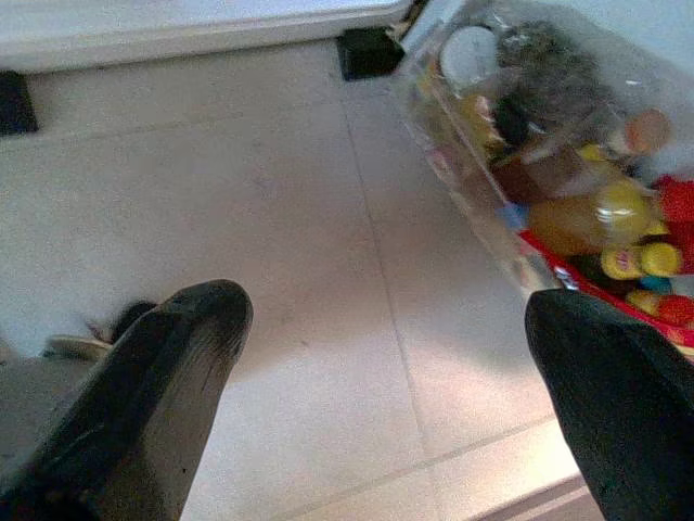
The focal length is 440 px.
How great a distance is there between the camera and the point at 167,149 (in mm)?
633

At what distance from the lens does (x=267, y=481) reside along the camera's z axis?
2.209 feet

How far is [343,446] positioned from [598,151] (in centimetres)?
56.1

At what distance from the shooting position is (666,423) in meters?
0.061

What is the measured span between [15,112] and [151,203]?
7.87 inches

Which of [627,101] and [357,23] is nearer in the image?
[627,101]

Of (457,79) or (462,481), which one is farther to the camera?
(462,481)

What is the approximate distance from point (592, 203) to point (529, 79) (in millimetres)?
140

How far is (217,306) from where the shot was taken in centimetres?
8.3

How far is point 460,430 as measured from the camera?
755 millimetres

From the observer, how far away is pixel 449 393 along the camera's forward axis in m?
0.747

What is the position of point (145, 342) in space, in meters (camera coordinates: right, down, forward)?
(-0.031, 0.014, 0.068)

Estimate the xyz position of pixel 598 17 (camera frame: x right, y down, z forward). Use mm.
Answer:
(217, -204, 371)

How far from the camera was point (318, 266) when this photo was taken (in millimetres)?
688

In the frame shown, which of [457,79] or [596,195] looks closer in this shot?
[596,195]

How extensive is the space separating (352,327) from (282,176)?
0.264 meters

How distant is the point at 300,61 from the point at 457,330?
0.510 metres

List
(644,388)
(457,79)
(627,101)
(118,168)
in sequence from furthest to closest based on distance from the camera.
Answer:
1. (118,168)
2. (457,79)
3. (627,101)
4. (644,388)

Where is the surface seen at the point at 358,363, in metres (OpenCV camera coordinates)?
(0.019, 0.176, 0.707)

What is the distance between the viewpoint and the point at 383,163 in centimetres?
71.0

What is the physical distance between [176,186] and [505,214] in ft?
1.503

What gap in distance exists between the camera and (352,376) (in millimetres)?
705

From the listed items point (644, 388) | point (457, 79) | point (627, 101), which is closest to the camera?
point (644, 388)
